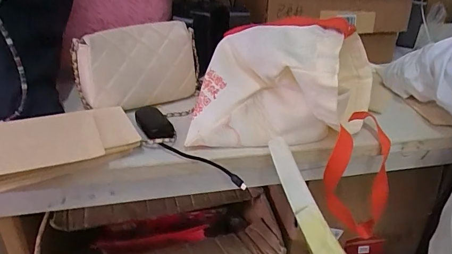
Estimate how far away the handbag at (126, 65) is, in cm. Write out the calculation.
Opposite edges: (72, 65), (195, 65)
Actual size ≈ 21.3 cm
Apparent size = 195 − 72 = 123 px
Focal length ≈ 360 px
Distance from the camera = focal length × actual size / apparent size = 360 × 21.3 / 123 = 62.3 cm
